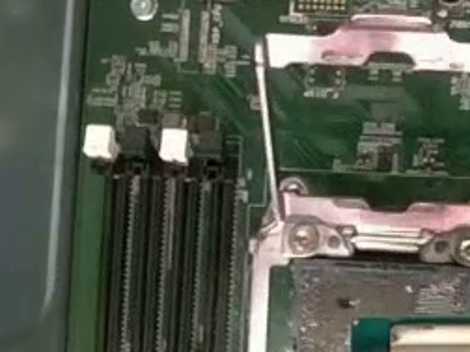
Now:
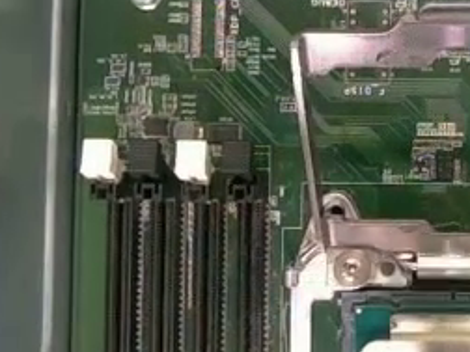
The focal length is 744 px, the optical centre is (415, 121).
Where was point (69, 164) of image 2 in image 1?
[75, 145]
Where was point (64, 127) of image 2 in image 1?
[71, 114]
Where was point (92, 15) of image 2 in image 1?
[98, 22]
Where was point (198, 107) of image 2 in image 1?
[183, 102]
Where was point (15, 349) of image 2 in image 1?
[25, 292]
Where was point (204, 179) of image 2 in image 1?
[183, 161]
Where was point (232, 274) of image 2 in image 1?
[205, 241]
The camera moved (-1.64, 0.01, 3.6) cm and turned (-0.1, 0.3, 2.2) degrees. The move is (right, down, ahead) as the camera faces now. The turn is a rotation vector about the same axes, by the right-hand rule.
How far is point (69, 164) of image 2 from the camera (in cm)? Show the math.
Match in image 1: (75, 145)
Lens distortion: small
Corrected for the turn = (75, 145) rotated by (0.1, -0.3, -2.2) degrees = (71, 157)
Parallax in y = 157 - 164 = -7 px, too small to triangulate
Estimated depth ≈ 17.5 cm
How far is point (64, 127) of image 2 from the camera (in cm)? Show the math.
Match in image 1: (71, 114)
Lens distortion: small
Corrected for the turn = (71, 114) rotated by (0.1, -0.3, -2.2) degrees = (66, 126)
Parallax in x = 66 - 64 = 2 px, too small to triangulate
Estimated depth ≈ 17.3 cm
